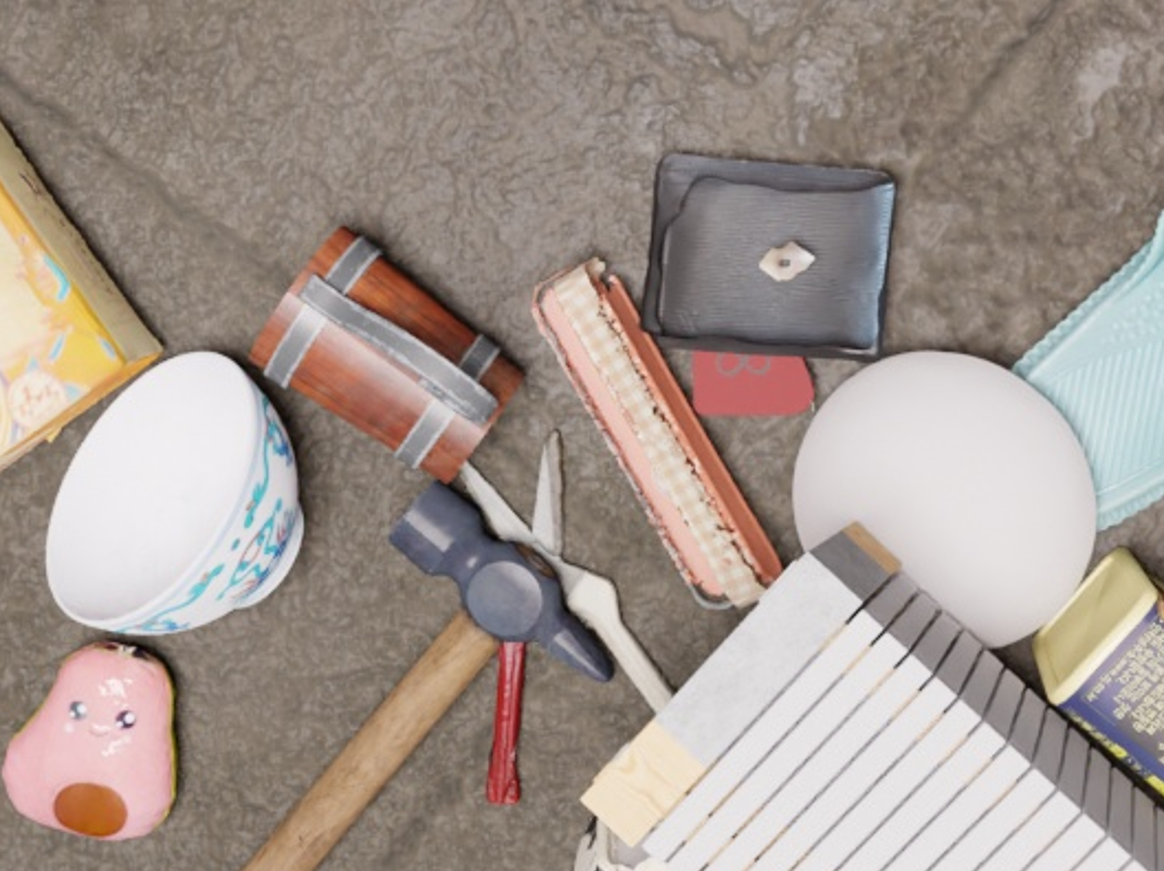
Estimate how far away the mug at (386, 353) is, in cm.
95.0
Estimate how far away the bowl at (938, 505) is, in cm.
94.8
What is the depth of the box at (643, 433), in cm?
97.7
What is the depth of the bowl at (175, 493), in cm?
98.7
